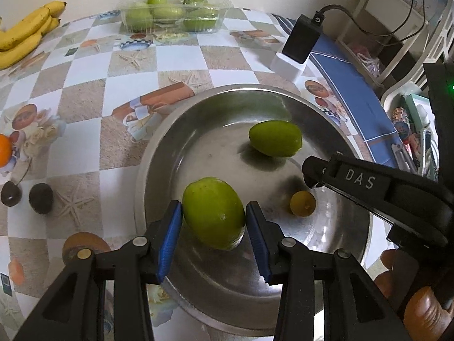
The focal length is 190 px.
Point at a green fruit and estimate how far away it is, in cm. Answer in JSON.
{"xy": [212, 207], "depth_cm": 10.8}
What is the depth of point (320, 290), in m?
0.123
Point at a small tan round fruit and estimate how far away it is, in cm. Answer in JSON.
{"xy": [302, 201], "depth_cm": 15.4}
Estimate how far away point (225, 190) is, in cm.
11.6
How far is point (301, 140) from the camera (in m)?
0.170
